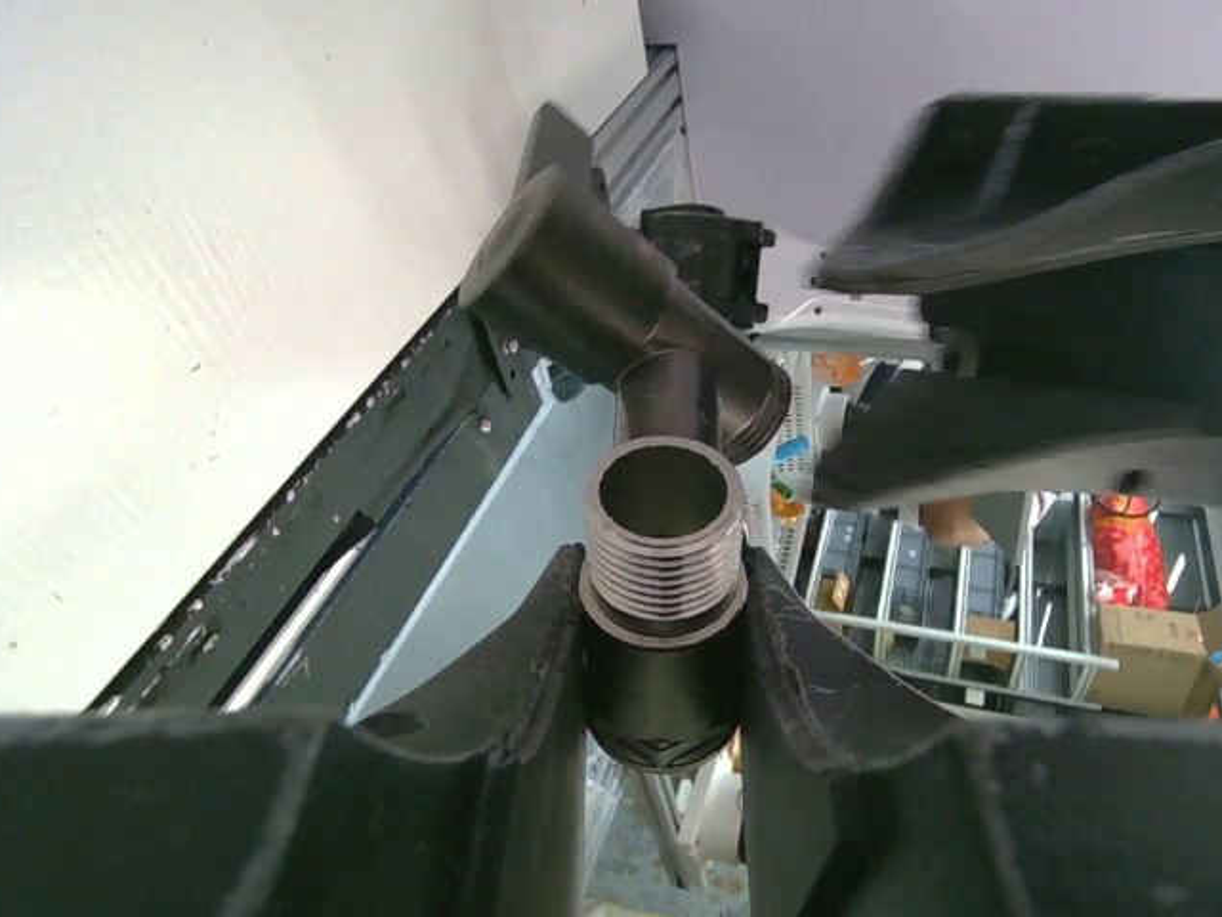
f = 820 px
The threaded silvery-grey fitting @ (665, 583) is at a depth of 11.2cm.
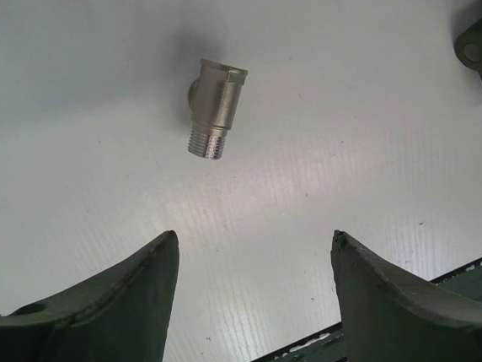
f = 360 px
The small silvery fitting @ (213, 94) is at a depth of 18.8cm.
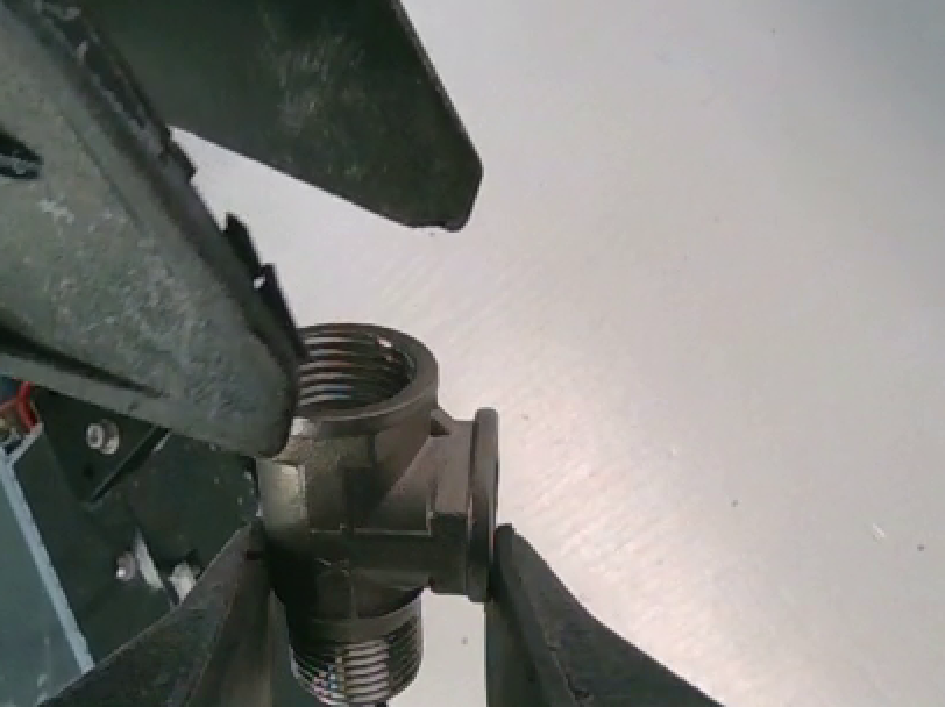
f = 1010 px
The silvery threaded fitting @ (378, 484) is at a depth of 12.2cm.
